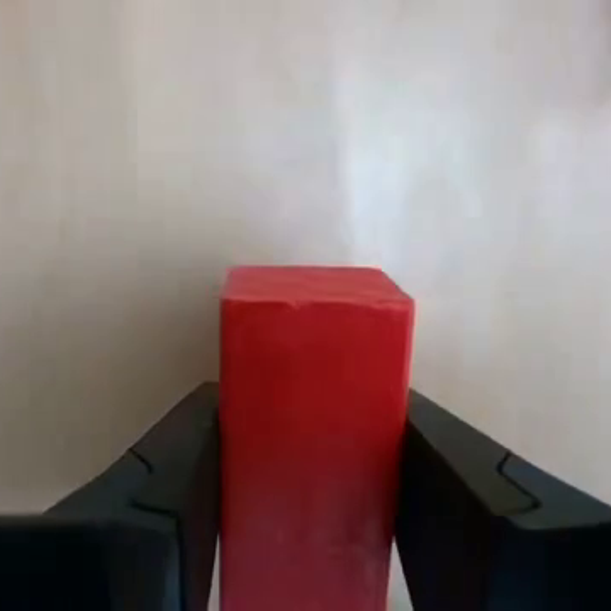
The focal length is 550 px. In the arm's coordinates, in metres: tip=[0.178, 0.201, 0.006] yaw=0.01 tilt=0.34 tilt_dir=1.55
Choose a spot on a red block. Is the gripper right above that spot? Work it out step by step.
Red block: at (316, 321)
Where the gripper would land: (302, 402)
Error right in the image: about -0.002 m
Error up in the image: about 0.017 m
Image right, in the arm's axes = (cos(yaw), sin(yaw)) = (cos(0.01), sin(0.01)) = (1.000, 0.010)
Image up, in the arm's axes = (-sin(yaw), cos(yaw)) = (-0.010, 1.000)
Move = error right * image right + error up * image up = -0.002 * (1.000, 0.010) + 0.017 * (-0.010, 1.000) = (-0.002, 0.017) m
Goal = tip + move = (0.178, 0.201) + (-0.002, 0.017) = (0.176, 0.218) m
Length of the move = sqrt((-0.002)^2 + 0.017^2) = 0.017 m
Lined up (within 0.02 m)? 0.017 < 0.02, so yes
